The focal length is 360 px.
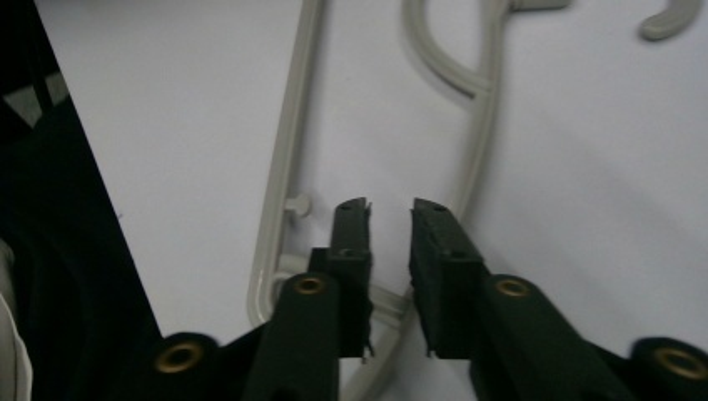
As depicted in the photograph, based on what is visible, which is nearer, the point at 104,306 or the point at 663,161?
the point at 663,161

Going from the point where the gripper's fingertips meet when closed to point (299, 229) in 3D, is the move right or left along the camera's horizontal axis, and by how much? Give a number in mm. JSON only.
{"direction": "left", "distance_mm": 32}

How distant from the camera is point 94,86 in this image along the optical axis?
0.210 m

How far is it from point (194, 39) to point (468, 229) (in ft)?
0.622

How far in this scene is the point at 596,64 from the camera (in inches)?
6.43

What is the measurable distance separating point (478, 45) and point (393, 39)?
0.043m

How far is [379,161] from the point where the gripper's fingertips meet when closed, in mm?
55

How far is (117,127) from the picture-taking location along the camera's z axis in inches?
7.62

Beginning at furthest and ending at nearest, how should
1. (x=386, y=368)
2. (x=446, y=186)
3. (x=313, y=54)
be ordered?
(x=313, y=54), (x=446, y=186), (x=386, y=368)

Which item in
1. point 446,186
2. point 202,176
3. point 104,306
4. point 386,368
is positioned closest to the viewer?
point 386,368

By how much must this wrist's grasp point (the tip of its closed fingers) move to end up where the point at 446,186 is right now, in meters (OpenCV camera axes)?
(0.030, -0.012, 0.039)

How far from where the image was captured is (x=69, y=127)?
0.283 meters

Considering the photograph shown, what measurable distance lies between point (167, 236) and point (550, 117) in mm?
177

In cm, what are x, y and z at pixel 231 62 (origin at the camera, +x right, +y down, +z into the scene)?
(-6.8, -7.7, 20.1)

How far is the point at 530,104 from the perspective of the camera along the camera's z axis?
0.161 m

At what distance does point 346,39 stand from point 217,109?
78mm

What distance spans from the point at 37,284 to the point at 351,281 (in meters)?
0.236

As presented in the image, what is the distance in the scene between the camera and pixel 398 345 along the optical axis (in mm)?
130

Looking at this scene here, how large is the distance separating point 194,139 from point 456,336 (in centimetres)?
15.9

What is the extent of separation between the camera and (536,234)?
138mm

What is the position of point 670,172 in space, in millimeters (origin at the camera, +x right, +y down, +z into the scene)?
(122, -11, 139)

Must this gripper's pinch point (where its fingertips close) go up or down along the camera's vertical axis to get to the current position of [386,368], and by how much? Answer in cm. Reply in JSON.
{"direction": "down", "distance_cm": 5.3}

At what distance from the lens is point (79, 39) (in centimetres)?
23.0

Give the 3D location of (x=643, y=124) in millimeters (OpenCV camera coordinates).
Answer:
(120, -31, 149)

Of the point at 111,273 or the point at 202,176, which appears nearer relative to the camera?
the point at 202,176

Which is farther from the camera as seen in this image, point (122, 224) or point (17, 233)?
point (17, 233)

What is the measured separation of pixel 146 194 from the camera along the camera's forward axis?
0.569ft
